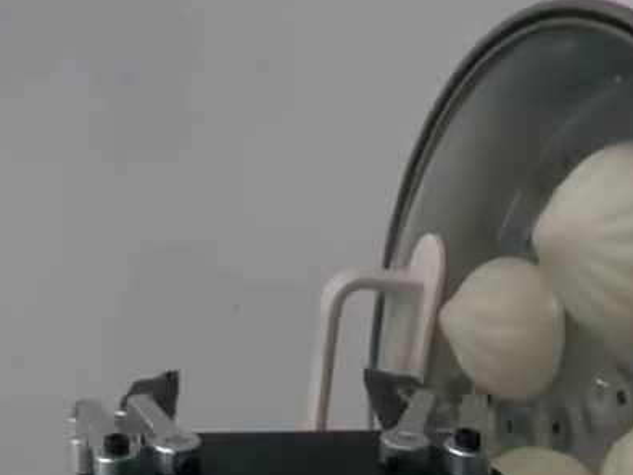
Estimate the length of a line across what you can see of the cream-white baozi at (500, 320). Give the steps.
Actual size ~ 7.0 cm
Edges: (472, 272), (541, 390)
Size in the image = sqrt((541 - 472)**2 + (390 - 272)**2) = 137 px
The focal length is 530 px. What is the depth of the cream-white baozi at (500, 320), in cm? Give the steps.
Distance = focal length * actual size / size in the image = 530 * 7.0 / 137 = 27.1 cm
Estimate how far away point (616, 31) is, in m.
0.161
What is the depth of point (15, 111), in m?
0.533
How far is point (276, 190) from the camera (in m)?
0.540
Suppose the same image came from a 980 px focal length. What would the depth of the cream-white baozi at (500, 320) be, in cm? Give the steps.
Distance = focal length * actual size / size in the image = 980 * 7.0 / 137 = 50.1 cm
